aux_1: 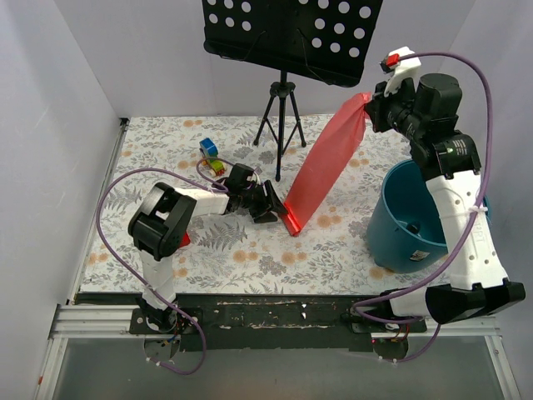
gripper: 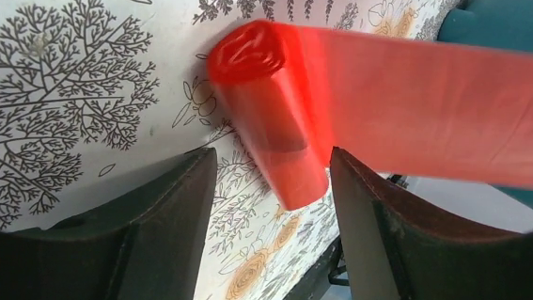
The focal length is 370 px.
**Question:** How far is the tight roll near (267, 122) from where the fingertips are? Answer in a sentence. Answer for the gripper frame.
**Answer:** Measured at the fingertips, my distance to the tight roll near (267, 122) is 0.7 in.

